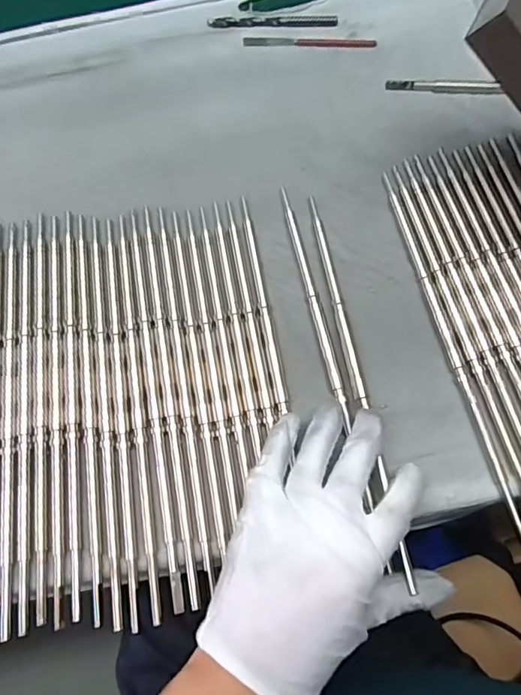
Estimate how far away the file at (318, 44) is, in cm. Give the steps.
Endpoints: (243, 42), (377, 44)
Real span ≈ 11.1 cm
Span in the image = √((377 − 243)² + (44 − 42)²) = 134 px
Focal length ≈ 510 px
Depth = focal length × real span ÷ span in the image = 510 × 11.1 ÷ 134 = 42.2 cm
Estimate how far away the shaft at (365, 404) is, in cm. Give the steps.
Endpoints: (310, 199), (413, 595)
Real span ≈ 26.5 cm
Span in the image = √((413 − 310)² + (595 − 199)²) = 409 px
Depth = focal length × real span ÷ span in the image = 510 × 26.5 ÷ 409 = 33.0 cm
